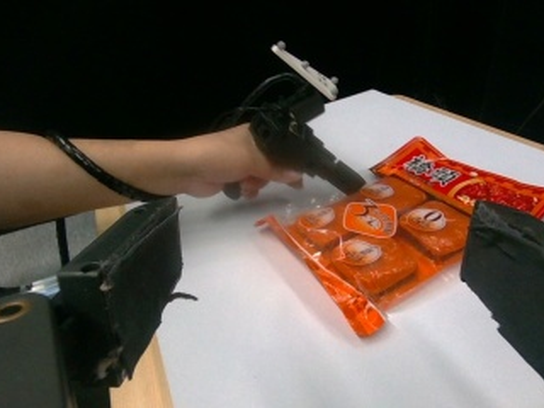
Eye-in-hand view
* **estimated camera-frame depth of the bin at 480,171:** not in this picture
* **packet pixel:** 436,225
